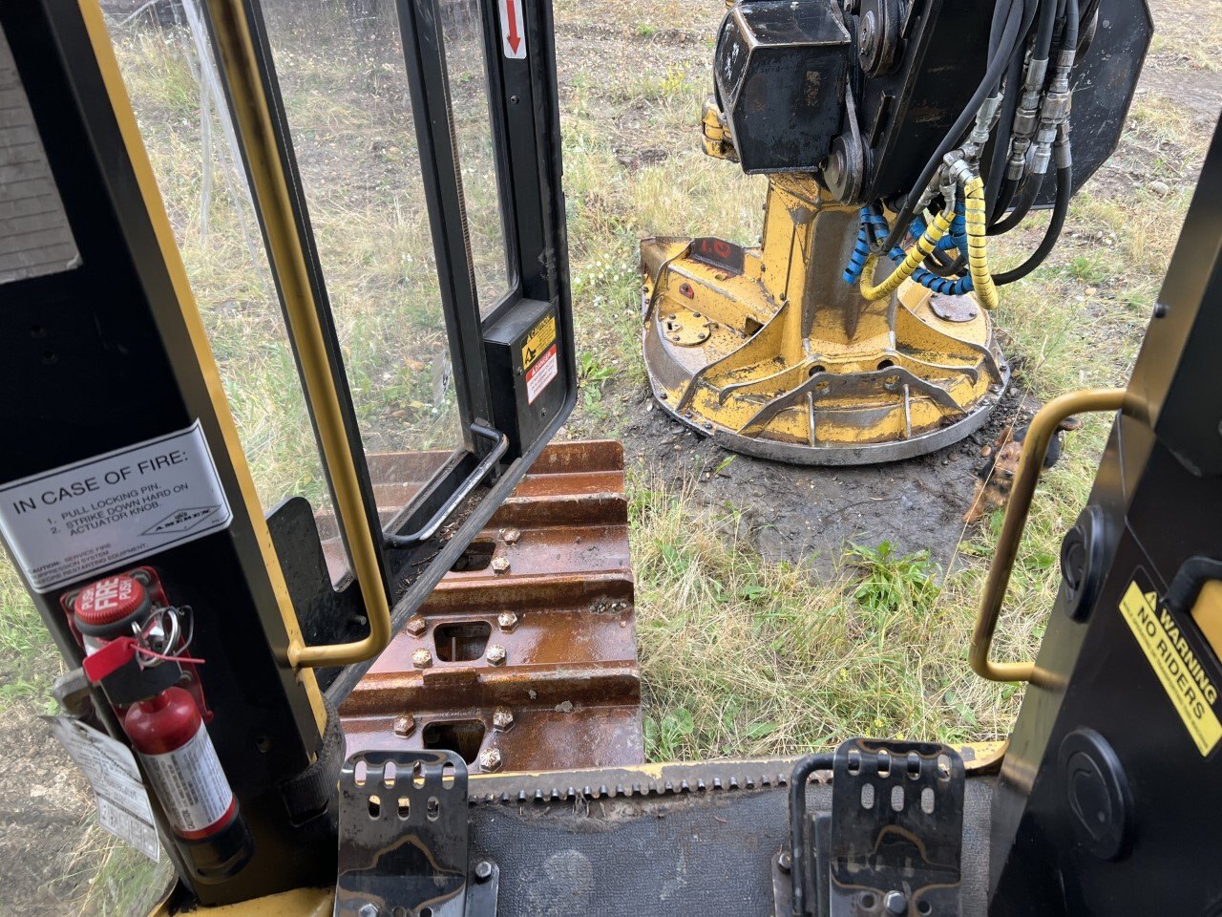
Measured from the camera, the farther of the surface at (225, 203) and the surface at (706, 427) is the surface at (706, 427).
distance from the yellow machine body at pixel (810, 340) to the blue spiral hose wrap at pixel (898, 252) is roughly 56 cm
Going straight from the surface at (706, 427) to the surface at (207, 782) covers 264 cm.
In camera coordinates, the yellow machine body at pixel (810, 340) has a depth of 416 cm.
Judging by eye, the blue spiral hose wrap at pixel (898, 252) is 368 cm from the camera.
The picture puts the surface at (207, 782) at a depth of 199 cm.
